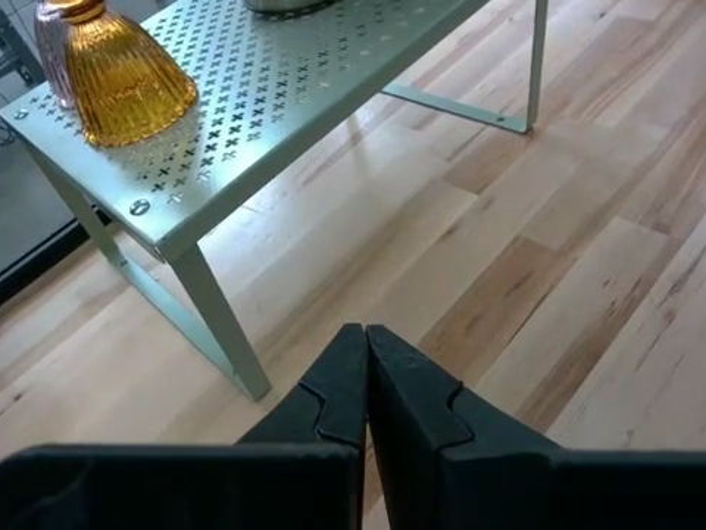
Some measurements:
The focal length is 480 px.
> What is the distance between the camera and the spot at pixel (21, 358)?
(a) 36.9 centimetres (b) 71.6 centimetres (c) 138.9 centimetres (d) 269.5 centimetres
a
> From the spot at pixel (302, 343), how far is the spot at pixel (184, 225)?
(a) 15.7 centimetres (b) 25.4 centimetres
a
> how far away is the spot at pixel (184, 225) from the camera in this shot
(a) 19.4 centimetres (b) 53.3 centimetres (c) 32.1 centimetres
a
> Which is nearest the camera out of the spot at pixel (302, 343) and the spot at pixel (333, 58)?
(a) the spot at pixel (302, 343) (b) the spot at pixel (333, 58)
b
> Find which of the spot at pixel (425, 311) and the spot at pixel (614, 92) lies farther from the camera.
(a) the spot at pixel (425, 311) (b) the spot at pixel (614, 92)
b
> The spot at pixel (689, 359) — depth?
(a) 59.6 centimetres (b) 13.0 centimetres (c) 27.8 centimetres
c
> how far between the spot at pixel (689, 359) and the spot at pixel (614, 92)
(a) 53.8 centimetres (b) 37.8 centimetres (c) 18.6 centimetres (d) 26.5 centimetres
d
